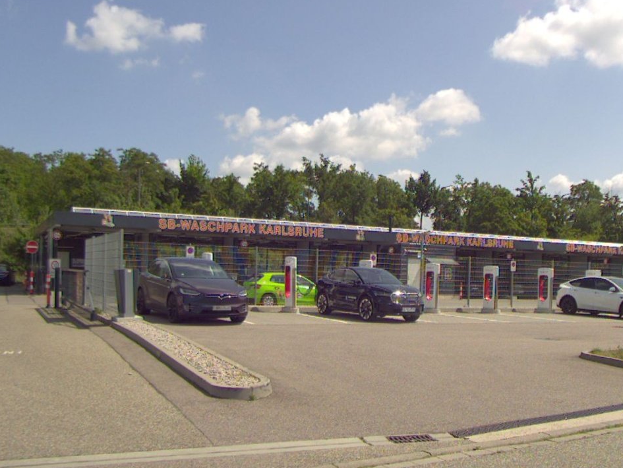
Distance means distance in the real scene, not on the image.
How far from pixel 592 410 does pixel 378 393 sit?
2.61 m

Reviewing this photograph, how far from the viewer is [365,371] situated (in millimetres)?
9665

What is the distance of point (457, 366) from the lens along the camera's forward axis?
10446mm

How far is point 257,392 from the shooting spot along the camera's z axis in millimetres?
7874

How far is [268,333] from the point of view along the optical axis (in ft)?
45.0

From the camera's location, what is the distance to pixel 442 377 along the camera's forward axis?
9.46 metres

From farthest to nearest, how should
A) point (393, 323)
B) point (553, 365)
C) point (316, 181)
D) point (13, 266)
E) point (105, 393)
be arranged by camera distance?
point (316, 181), point (13, 266), point (393, 323), point (553, 365), point (105, 393)

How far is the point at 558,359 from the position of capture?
11.6m

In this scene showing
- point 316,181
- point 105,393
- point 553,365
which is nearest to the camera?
point 105,393

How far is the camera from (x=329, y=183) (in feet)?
256

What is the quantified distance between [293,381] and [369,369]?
164 centimetres

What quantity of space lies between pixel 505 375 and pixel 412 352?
232 centimetres

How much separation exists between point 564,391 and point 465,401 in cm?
186

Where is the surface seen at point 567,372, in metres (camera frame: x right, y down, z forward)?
(4.18, 2.17, 10.34)

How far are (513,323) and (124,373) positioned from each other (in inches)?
532

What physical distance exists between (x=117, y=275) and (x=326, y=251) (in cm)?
5001

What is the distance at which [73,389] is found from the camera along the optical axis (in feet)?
26.0

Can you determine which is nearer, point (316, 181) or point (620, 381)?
point (620, 381)

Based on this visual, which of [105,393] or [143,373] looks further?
[143,373]

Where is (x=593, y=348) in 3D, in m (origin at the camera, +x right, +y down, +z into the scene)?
(5.41, 2.12, 12.16)

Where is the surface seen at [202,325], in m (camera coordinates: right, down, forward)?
(-2.50, 2.02, 14.87)

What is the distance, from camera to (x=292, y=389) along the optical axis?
8156 millimetres

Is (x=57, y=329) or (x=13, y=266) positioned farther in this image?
(x=13, y=266)
